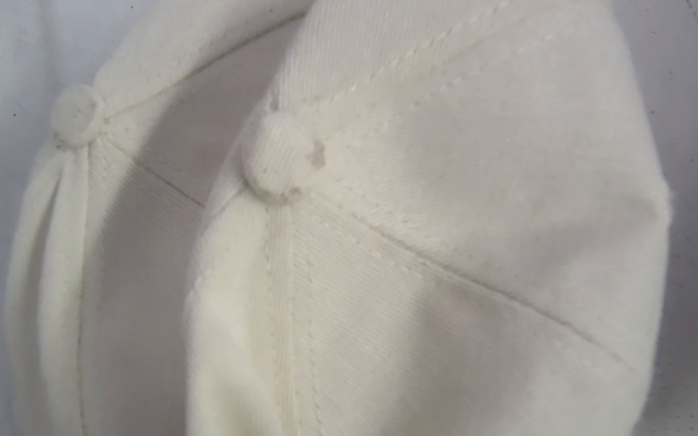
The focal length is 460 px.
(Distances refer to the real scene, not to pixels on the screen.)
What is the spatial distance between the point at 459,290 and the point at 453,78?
39 mm

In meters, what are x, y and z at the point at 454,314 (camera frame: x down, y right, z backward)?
(0.018, 0.020, -0.095)

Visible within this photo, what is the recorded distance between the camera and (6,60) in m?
0.20

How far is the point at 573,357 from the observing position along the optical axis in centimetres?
8.9

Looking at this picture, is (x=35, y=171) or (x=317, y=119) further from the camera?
(x=35, y=171)

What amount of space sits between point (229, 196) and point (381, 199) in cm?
3.0

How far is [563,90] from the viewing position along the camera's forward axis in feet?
0.33

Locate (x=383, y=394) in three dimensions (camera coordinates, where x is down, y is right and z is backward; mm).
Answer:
(34, 6, -93)

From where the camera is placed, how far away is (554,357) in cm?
8.9

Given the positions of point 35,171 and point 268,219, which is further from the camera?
point 35,171

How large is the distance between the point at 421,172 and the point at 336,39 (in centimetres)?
3.0

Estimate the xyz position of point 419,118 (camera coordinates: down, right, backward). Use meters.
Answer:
(-0.018, 0.013, -0.098)

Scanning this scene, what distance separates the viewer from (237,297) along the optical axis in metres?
0.08

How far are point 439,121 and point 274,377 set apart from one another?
0.06 metres

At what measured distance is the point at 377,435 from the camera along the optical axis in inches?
3.57

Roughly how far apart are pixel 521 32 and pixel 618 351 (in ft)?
0.19

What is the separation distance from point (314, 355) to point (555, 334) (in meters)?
0.04

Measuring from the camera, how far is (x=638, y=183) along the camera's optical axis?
0.10 m

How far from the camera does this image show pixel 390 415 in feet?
0.30

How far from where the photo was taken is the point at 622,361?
0.297ft

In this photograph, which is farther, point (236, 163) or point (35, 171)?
point (35, 171)
